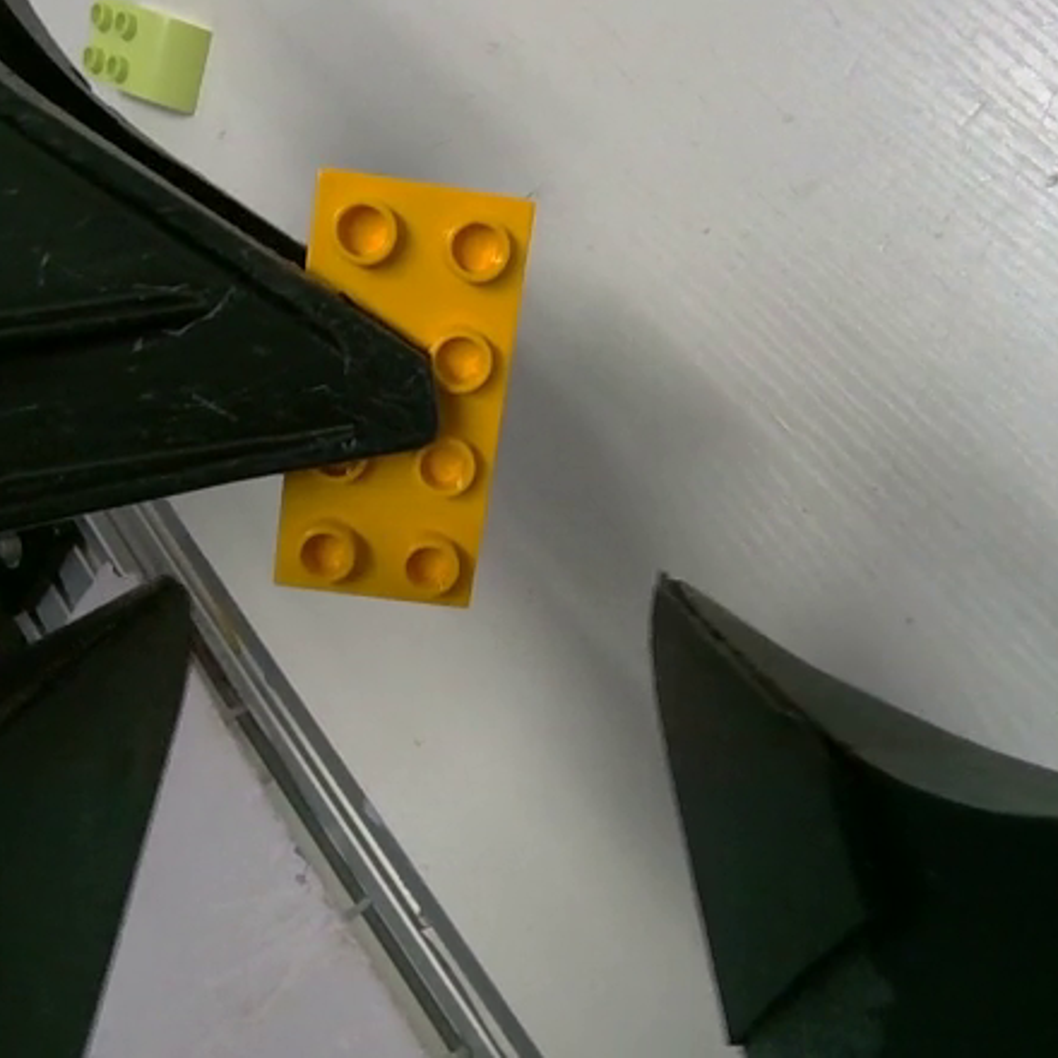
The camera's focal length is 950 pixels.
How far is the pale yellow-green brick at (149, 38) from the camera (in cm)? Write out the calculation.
True size ≈ 3.4 cm
Endpoints: (130, 96), (160, 7)
Size in the image = √((160 - 130)² + (96 - 7)²) = 94 px
Distance from the camera = focal length · true size / size in the image = 950 · 3.4 / 94 = 34.4 cm
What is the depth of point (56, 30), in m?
0.416
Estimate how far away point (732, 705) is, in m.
0.107
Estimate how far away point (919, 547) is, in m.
0.239
